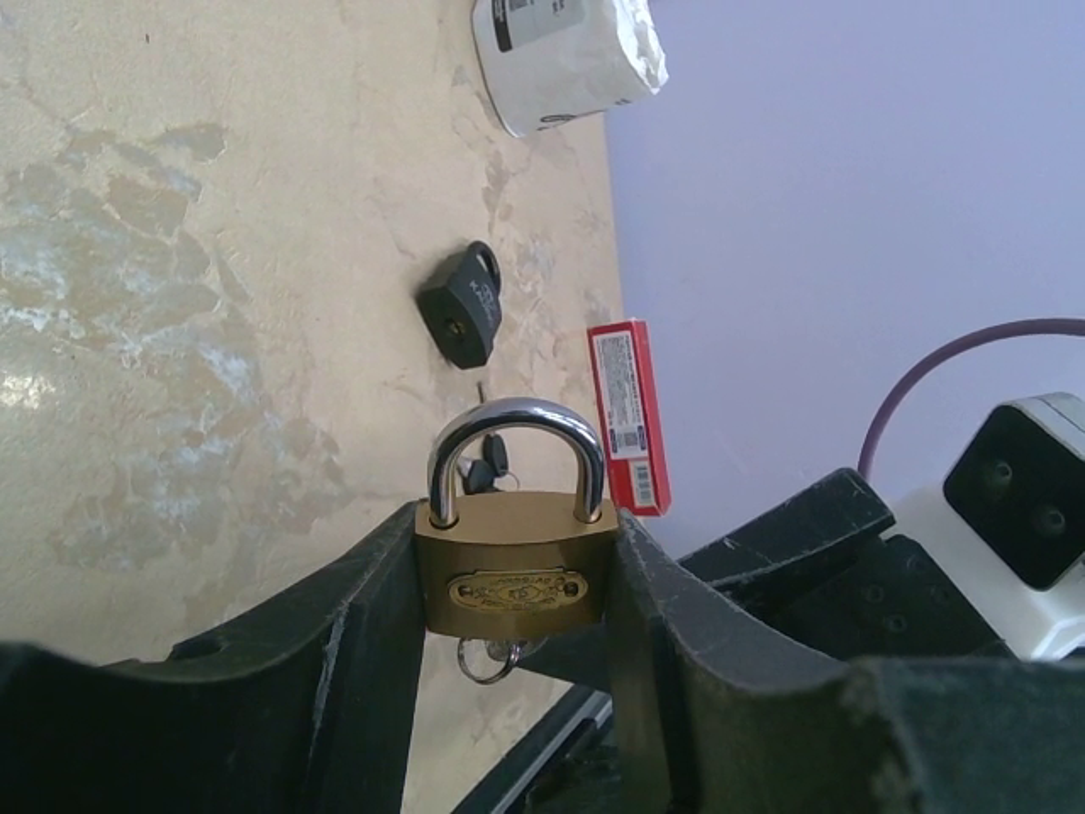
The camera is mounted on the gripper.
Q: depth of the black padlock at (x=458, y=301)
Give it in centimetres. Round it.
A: 37 cm
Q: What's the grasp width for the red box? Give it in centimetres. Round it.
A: 6 cm
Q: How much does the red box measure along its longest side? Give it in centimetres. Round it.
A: 19 cm
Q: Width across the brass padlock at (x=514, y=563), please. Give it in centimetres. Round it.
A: 4 cm
